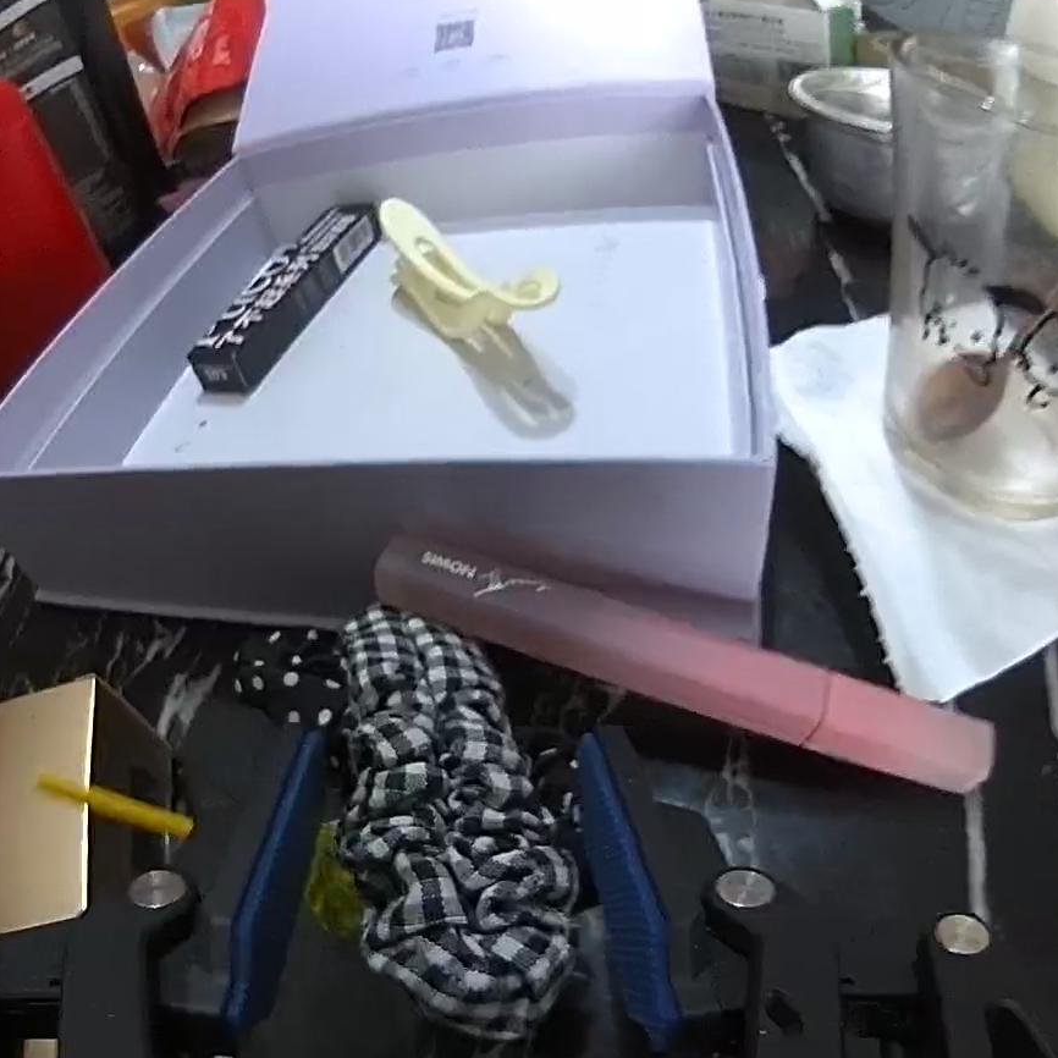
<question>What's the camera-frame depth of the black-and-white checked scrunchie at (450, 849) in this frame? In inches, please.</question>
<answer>4 inches from the camera.</answer>
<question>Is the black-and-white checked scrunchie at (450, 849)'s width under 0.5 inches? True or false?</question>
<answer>false</answer>
